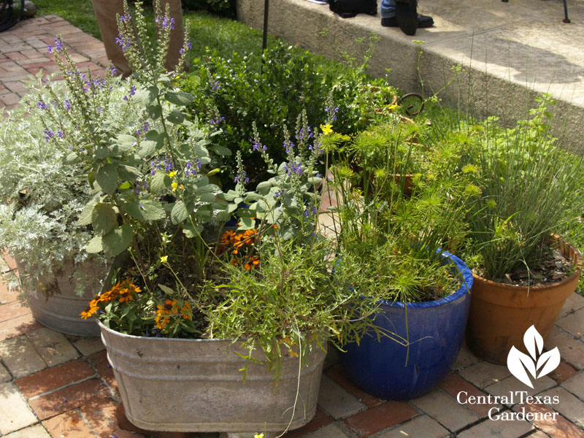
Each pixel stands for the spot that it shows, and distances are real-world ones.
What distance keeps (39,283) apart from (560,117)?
372cm

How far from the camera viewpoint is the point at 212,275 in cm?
267

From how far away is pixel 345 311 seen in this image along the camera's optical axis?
7.59 ft

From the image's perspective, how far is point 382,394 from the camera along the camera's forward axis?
2.73m

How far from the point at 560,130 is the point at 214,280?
289 centimetres

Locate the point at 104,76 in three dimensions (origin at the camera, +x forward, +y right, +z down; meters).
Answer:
(5.97, -1.81, -1.37)

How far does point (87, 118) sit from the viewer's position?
2279mm

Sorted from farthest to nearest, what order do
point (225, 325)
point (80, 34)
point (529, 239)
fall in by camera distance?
1. point (80, 34)
2. point (529, 239)
3. point (225, 325)

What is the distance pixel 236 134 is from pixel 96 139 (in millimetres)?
1025

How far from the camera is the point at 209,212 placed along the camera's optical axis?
8.38 feet

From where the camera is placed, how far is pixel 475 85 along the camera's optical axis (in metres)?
5.10

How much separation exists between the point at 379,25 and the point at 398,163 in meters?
3.83

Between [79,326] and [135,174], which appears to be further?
[79,326]

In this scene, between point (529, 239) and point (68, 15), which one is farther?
point (68, 15)

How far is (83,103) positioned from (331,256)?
1162 mm

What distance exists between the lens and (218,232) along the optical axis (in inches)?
112

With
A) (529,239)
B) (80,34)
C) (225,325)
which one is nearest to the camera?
(225,325)

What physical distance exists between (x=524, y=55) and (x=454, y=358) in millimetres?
3715

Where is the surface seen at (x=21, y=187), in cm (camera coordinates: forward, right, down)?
(282, -123, -14)

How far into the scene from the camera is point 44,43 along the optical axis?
23.0ft

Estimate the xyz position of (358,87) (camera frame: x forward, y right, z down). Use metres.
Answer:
(3.98, 0.42, -0.85)

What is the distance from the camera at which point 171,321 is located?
7.88ft

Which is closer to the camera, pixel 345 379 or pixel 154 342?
pixel 154 342
